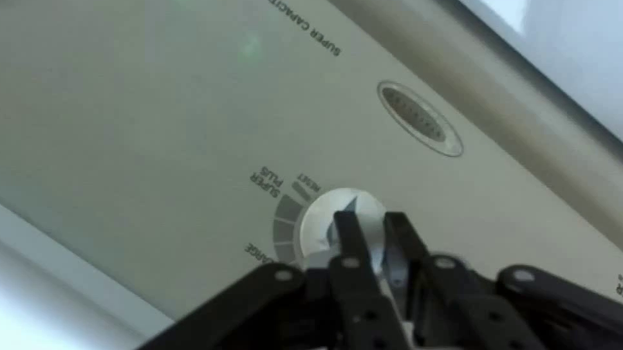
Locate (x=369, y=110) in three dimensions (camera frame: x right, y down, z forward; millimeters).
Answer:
(25, -27, 205)

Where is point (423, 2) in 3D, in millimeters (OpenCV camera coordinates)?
(51, -79, 224)

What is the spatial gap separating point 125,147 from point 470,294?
0.130 metres

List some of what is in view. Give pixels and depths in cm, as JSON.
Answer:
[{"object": "small round white knob", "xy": [316, 221], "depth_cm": 18.6}]

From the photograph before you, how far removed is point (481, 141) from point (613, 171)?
7.6cm

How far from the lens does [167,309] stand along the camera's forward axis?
0.173 m

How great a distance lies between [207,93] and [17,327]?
108 mm

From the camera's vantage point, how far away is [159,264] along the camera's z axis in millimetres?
174

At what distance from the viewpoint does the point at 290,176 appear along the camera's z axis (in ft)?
0.623

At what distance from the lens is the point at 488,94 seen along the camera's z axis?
23.7cm

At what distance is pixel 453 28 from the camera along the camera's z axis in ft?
0.744

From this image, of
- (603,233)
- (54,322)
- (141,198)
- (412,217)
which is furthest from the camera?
(603,233)

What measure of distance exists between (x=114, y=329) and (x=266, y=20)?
5.19 inches

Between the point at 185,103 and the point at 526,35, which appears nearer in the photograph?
the point at 185,103

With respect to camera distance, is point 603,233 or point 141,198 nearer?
point 141,198

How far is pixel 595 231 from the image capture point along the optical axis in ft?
0.782

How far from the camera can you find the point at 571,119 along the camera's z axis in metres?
0.239

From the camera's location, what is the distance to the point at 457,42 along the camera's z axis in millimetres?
228
